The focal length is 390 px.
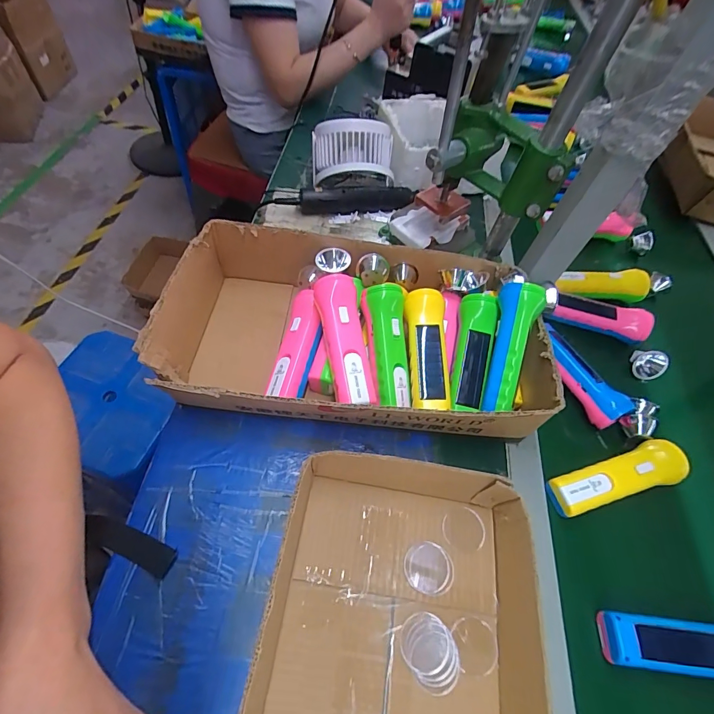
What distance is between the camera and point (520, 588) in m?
0.359

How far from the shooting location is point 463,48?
14.84 inches

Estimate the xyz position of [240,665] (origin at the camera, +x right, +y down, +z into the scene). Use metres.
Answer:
(-0.101, 0.268, 0.337)

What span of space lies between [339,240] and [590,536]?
87.1cm

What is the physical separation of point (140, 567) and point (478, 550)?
32.8cm

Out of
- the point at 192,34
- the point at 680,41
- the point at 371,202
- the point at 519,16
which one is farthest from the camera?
the point at 192,34

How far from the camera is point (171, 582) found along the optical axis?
0.363 meters

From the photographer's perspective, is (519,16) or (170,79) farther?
(170,79)

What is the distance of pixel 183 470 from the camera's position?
41.6cm

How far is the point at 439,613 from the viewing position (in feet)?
1.195

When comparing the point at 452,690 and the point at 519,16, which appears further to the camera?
the point at 519,16

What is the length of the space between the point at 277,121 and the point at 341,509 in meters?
0.903

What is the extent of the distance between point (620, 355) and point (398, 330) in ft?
1.301

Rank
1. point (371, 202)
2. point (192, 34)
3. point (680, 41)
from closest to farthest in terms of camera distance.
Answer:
point (680, 41), point (371, 202), point (192, 34)

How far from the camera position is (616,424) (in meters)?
0.501

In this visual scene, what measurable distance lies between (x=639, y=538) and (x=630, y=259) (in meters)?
0.577

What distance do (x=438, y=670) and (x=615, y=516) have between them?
2.324 feet

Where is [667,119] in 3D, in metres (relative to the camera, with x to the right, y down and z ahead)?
(0.274, -0.209, 0.342)

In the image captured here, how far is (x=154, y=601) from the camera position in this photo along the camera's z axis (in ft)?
1.159

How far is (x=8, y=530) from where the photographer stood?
0.793 feet

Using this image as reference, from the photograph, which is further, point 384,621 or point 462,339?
point 462,339

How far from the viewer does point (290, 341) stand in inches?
18.43

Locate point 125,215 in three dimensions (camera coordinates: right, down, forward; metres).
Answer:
(-1.000, -0.609, 1.675)
